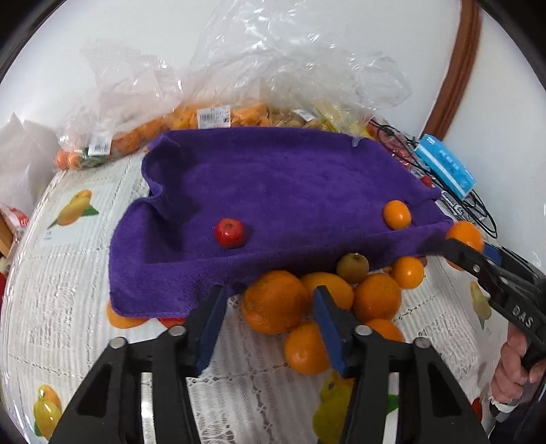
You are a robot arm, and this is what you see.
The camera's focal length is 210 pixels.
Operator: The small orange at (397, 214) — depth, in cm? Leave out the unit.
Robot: 20.0
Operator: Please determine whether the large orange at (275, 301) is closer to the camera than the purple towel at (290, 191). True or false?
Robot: True
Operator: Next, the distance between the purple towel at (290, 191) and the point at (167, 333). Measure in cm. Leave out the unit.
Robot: 19.1
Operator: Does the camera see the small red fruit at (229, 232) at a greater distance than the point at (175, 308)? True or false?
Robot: True
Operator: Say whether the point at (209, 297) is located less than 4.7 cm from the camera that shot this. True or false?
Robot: False
